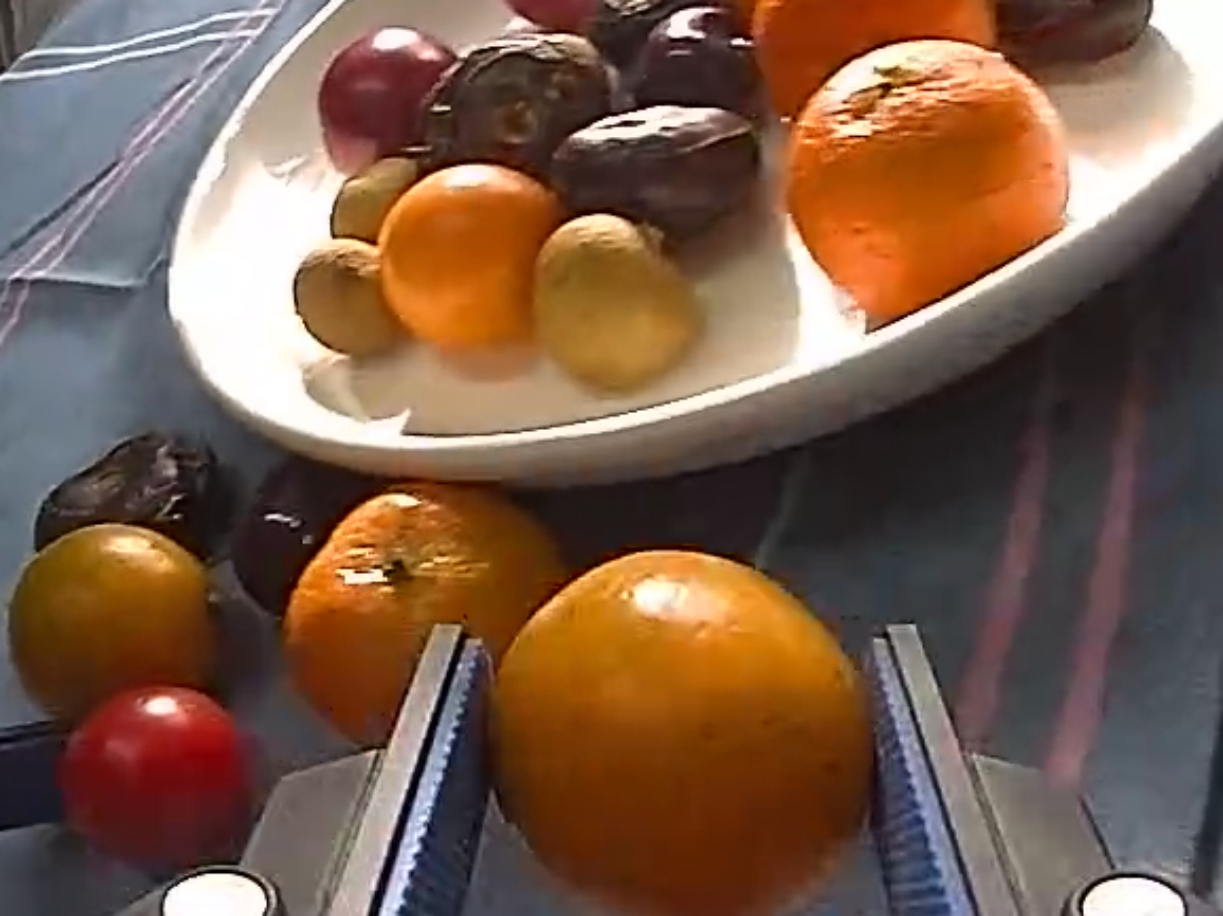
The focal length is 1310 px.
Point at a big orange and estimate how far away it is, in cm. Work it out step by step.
Pixel: (923, 159)
Endpoints: (800, 234), (1045, 94)
Size in pixels = sqrt((1045 - 800)**2 + (234 - 94)**2) = 282 px
Real size ~ 4.4 cm
Distance = focal length * real size / size in pixels = 1310 * 4.4 / 282 = 20.4 cm
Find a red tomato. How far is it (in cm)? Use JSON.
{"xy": [159, 760], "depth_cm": 18.2}
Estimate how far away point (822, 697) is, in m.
0.110
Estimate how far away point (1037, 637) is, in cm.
16.9
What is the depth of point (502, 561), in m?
0.182
